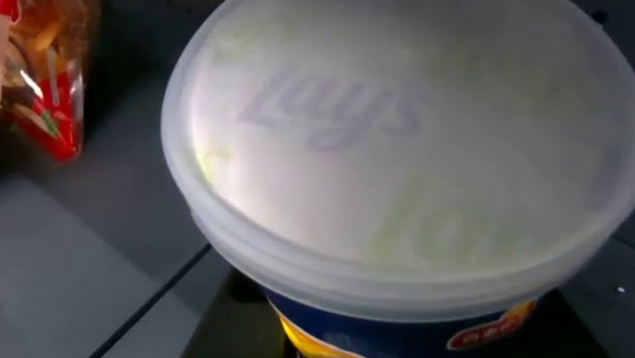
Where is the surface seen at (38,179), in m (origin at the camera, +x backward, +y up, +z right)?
(-0.348, 0.000, -0.221)

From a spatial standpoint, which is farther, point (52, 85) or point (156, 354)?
point (52, 85)

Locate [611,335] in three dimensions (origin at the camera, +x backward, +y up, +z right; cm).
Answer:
(-23.1, -8.9, 16.7)

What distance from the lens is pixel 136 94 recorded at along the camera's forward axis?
406 millimetres

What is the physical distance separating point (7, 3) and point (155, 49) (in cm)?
13.9

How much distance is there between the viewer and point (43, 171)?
353 mm

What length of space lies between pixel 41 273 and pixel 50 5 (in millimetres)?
186

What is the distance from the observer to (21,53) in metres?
0.317

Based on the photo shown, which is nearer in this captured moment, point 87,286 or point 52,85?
point 87,286

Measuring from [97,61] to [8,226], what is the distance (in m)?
0.193

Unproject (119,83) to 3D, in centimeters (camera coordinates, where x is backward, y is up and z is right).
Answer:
(-41.7, 9.0, -18.8)

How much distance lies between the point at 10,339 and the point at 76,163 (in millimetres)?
145

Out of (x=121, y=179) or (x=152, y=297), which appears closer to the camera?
(x=152, y=297)

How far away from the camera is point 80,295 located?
0.276 metres

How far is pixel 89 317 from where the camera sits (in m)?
0.265

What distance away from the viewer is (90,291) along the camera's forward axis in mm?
278

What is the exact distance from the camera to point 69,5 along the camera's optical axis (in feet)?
1.069

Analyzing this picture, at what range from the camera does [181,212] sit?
12.34 inches

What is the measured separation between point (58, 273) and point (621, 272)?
13.59 inches

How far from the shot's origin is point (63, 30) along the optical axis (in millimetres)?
330
